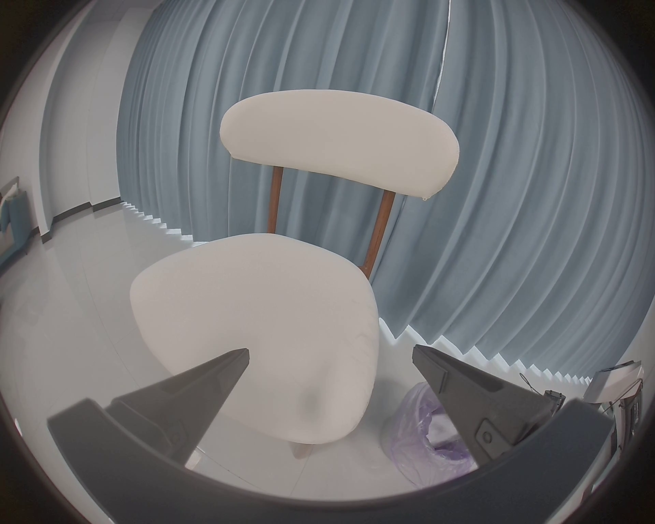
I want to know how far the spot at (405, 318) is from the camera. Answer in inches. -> The depth is 27.5 in.
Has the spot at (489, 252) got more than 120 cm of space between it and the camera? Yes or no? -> No
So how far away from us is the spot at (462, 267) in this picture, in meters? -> It's 0.599 m away.
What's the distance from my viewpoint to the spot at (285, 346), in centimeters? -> The camera is 19.0 cm from the spot at (285, 346).
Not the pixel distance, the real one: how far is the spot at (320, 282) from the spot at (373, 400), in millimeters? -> Best guess: 524 mm.
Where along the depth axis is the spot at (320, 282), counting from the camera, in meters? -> That's 0.311 m.
